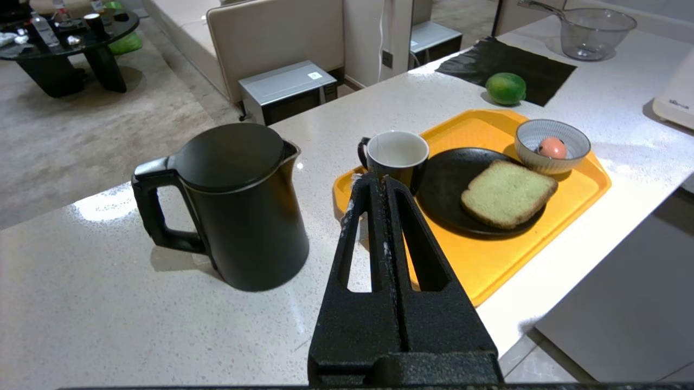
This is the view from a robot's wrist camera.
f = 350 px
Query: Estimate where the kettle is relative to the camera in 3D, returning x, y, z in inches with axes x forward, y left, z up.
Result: (14.1, 4.8, 1.2)
